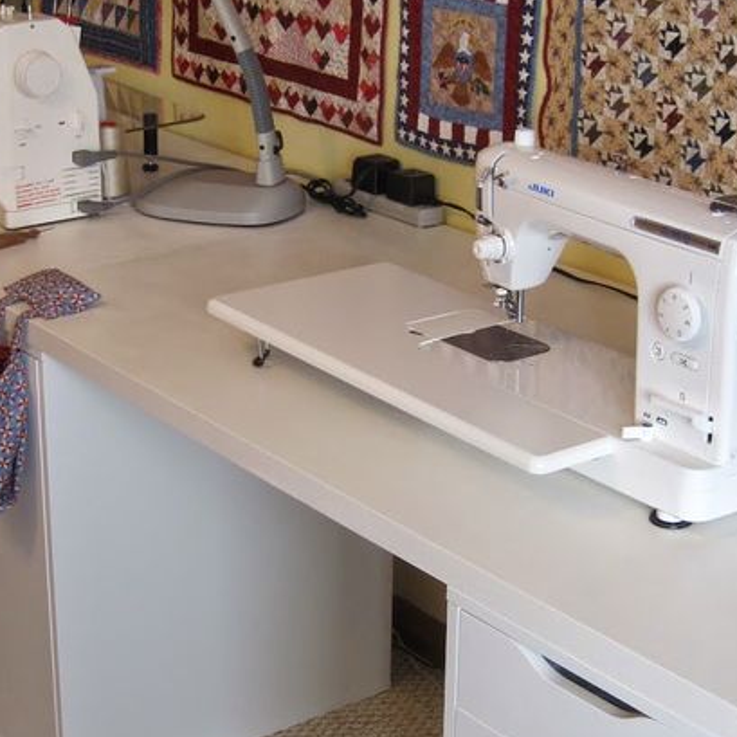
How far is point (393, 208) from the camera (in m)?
2.81
